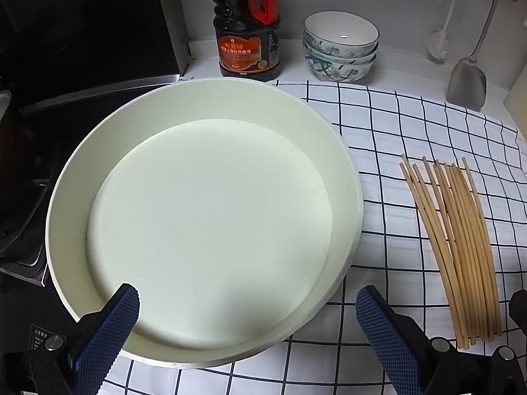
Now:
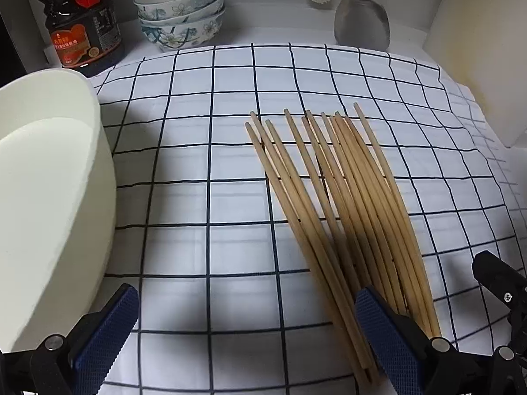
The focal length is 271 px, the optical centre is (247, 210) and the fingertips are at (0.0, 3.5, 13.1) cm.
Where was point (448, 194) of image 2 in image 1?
[512, 234]
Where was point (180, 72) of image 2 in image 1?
[345, 105]
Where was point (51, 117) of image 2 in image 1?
[239, 120]
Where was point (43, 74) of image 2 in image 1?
[241, 82]
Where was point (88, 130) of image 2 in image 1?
[286, 143]
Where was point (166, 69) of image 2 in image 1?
[332, 99]
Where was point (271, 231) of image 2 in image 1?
[420, 244]
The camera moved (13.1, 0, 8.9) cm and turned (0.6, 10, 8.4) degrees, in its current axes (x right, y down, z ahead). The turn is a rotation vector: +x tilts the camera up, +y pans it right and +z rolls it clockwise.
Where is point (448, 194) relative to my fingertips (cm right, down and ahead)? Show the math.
In image 1: (512, 234)
Lens distortion: too large to triangulate
Depth by eye ≈ 21.7 cm
Right of the camera ≈ 20.0 cm
Down from the camera ≈ -1.7 cm
From the fingertips = (right, down, depth) - fingertips = (20.0, -1.7, 21.7) - (0.0, 3.5, 13.1) = (20.0, -5.2, 8.6) cm
Is that point where the fingertips would close? no
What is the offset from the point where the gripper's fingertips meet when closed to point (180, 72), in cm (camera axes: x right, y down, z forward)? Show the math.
In image 1: (345, 105)
Lens distortion: too large to triangulate
Depth by eye ≈ 27.7 cm
Right of the camera ≈ -7.7 cm
Down from the camera ≈ -16.0 cm
From the fingertips = (right, down, depth) - fingertips = (-7.7, -16.0, 27.7) - (0.0, 3.5, 13.1) = (-7.7, -19.5, 14.6) cm
Is that point where the fingertips would close? no
